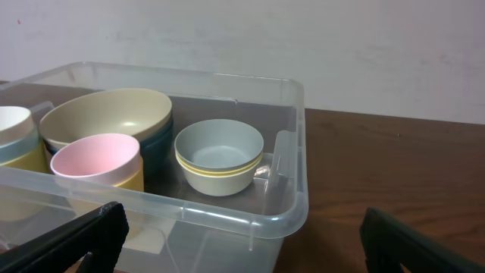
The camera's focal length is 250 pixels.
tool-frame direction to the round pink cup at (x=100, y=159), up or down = down
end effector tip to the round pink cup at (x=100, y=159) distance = 220 millimeters
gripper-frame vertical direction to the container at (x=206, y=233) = down
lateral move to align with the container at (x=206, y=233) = 22 millimeters left
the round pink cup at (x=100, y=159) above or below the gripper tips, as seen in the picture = above
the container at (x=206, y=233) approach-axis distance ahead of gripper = 48 millimeters
